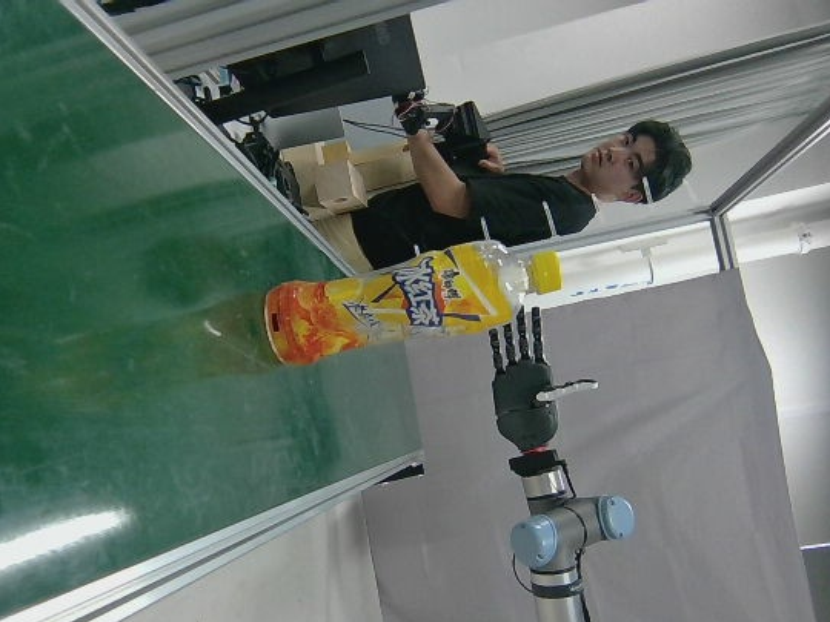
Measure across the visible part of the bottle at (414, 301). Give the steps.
Physical span ≈ 5.9 cm
Edges: (406, 261), (421, 335)
Apparent span = √((421 − 406)² + (335 − 261)²) = 76 px
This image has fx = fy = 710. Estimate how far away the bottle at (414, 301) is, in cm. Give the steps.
Distance = focal length × physical span ÷ apparent span = 710 × 5.9 ÷ 76 = 55.1 cm
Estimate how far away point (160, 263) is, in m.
0.36
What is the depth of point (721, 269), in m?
1.55
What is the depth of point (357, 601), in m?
1.45
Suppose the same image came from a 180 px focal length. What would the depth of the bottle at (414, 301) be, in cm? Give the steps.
Distance = focal length × physical span ÷ apparent span = 180 × 5.9 ÷ 76 = 14.0 cm
